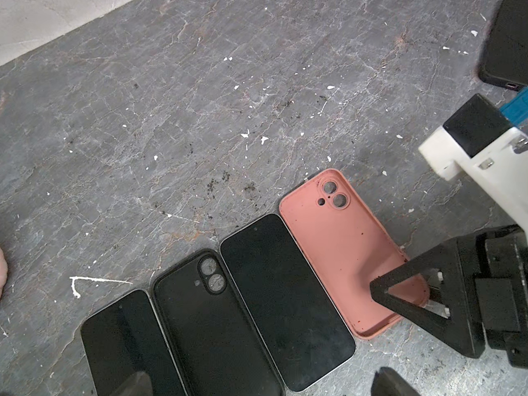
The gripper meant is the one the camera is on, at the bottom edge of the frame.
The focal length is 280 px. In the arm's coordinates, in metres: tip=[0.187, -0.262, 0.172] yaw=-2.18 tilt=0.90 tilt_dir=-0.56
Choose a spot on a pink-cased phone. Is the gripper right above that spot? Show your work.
Pink-cased phone: pixel (348, 247)
Going straight down, the gripper lands at: (273, 377)
Offset right in the image ≈ 0.079 m
Offset up in the image ≈ 0.110 m
Image right, in the arm's axes = (cos(yaw), sin(yaw)) = (cos(-2.18), sin(-2.18)) = (-0.572, -0.820)
Image up, in the arm's axes = (-sin(yaw), cos(yaw)) = (0.820, -0.572)
Move = offset right × image right + offset up × image up = 0.079 × (-0.572, -0.820) + 0.110 × (0.820, -0.572) = (0.045, -0.128) m
New position = tip + move = (0.187, -0.262) + (0.045, -0.128) = (0.232, -0.390) m
Distance to move = √(0.045² + (-0.128)²) = 0.136 m
Lined up (within 0.02 m)? 0.136 ≥ 0.02, so no
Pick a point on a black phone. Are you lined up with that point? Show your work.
Black phone: pixel (307, 336)
Going straight down, the gripper lands at: (273, 377)
Offset right in the image ≈ 0.033 m
Offset up in the image ≈ 0.031 m
Image right, in the arm's axes = (cos(yaw), sin(yaw)) = (cos(-2.18), sin(-2.18)) = (-0.572, -0.820)
Image up, in the arm's axes = (-sin(yaw), cos(yaw)) = (0.820, -0.572)
Move = offset right × image right + offset up × image up = 0.033 × (-0.572, -0.820) + 0.031 × (0.820, -0.572) = (0.007, -0.045) m
New position = tip + move = (0.187, -0.262) + (0.007, -0.045) = (0.194, -0.307) m
Distance to move = √(0.007² + (-0.045)²) = 0.046 m
Lined up (within 0.02 m)? 0.046 ≥ 0.02, so no
